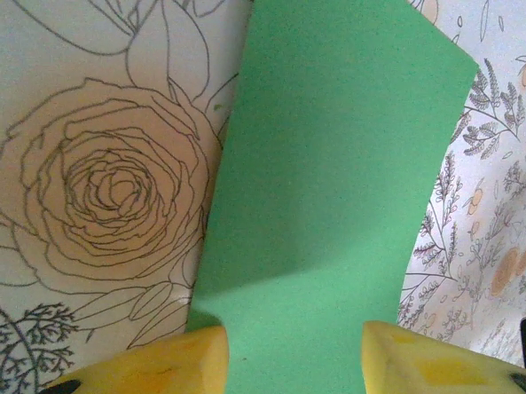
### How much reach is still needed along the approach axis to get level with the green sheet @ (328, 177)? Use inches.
0.9

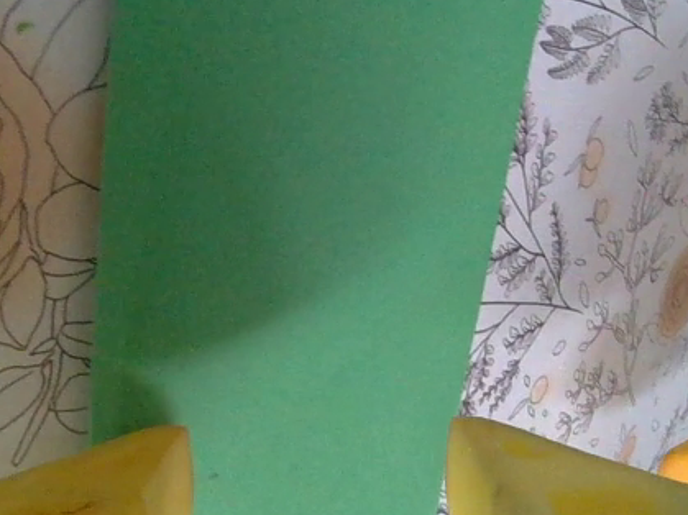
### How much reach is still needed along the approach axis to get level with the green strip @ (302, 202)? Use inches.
1.2

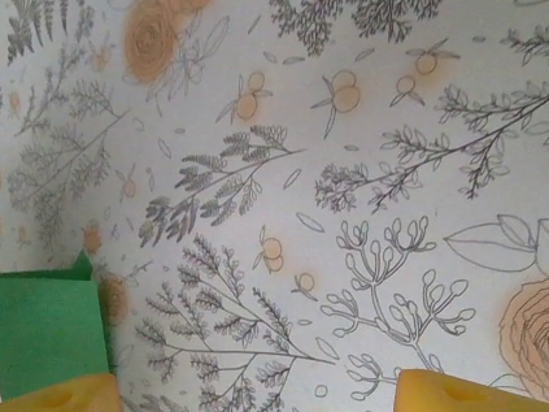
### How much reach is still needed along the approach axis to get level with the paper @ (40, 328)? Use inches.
6.8

